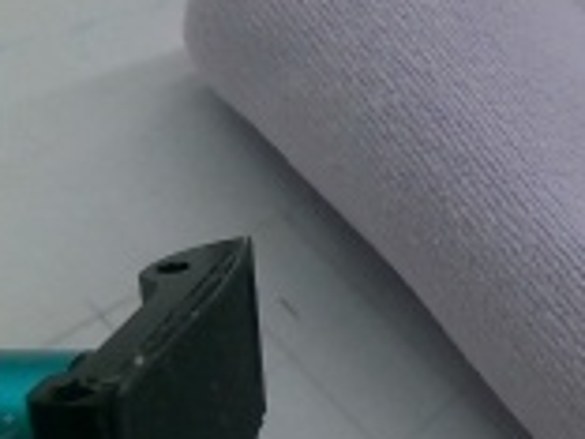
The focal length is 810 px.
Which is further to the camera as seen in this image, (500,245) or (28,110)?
(28,110)

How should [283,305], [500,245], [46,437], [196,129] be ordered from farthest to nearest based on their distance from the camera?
[196,129]
[283,305]
[500,245]
[46,437]

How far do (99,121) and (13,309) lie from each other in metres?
0.044

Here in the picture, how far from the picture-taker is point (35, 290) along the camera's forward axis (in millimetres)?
138

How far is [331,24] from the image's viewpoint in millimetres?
135

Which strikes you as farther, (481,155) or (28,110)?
(28,110)

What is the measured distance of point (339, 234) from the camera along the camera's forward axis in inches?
6.26

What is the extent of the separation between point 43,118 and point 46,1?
3.4 cm

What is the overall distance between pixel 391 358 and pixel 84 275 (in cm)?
5.3

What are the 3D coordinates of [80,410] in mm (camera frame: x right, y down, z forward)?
(-16, 15, 66)

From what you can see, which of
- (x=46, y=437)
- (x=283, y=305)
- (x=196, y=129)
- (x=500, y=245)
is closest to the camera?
(x=46, y=437)

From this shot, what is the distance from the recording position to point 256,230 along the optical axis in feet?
0.511

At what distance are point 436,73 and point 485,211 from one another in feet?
0.081

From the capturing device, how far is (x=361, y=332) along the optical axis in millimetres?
146

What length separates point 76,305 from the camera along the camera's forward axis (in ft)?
0.452

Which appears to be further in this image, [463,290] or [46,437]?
[463,290]

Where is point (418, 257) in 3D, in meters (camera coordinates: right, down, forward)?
(0.020, 0.006, 0.130)

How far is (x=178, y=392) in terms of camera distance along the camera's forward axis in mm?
77

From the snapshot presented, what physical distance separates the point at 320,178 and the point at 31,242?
4.8 cm

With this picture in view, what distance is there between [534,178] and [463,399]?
0.044 m

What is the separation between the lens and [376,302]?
5.95 inches

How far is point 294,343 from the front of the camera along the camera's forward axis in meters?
0.142

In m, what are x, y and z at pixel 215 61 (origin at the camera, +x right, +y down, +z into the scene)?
(-0.013, -0.028, 0.154)
